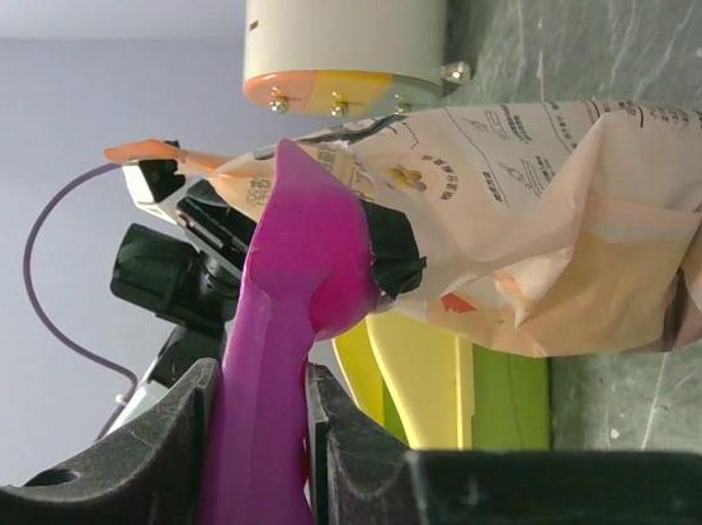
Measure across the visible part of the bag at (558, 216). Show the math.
True size ≈ 11.6 cm
Opposite edges: (553, 103), (566, 353)
Apparent size = √((566 - 553)² + (353 - 103)²) = 250 px
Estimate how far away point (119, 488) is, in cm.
6.3
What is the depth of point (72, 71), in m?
0.971
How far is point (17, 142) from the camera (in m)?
0.964
